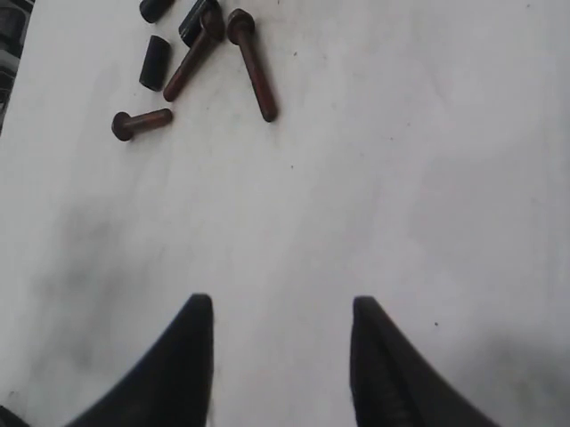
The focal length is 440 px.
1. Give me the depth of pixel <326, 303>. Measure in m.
0.172
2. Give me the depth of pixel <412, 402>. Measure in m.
0.074
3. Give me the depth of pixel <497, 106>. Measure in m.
0.148
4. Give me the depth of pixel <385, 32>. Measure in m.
0.178
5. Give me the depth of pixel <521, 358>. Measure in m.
0.130
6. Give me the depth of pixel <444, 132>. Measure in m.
0.156
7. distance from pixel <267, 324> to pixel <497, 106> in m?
0.123
